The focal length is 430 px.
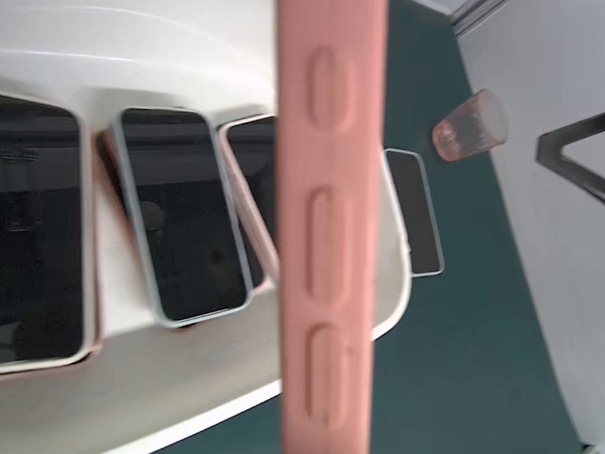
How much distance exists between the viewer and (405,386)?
443 millimetres

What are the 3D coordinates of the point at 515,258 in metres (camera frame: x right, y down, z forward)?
(0.346, 0.049, 0.673)

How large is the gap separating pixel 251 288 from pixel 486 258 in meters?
0.428

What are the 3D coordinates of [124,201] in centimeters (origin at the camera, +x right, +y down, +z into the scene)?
(-12.1, -1.5, 30.1)

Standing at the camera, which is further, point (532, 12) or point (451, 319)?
point (532, 12)

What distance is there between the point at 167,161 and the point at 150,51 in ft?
0.338

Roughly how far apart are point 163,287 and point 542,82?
2.212 feet

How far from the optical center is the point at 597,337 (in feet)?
2.122

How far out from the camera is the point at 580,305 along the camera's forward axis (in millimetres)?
661

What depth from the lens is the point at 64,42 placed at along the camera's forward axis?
0.323m

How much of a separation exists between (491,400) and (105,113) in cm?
52.8

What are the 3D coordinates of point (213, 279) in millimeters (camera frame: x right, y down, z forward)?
(-63, 36, 307)

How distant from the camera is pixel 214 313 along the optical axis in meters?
0.302

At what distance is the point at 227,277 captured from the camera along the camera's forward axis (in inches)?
12.34

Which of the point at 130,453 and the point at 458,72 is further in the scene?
the point at 458,72

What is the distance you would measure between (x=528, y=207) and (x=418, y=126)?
258mm

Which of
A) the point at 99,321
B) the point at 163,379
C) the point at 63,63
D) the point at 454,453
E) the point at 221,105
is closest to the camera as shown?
the point at 99,321

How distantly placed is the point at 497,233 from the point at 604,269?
17.0cm

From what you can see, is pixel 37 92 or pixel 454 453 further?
pixel 454 453

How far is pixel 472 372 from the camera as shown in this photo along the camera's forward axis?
52.1 cm

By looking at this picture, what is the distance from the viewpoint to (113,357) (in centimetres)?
28.5

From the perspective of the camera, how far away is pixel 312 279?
51mm

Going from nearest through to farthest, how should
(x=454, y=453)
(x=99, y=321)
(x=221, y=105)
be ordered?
(x=99, y=321) → (x=221, y=105) → (x=454, y=453)
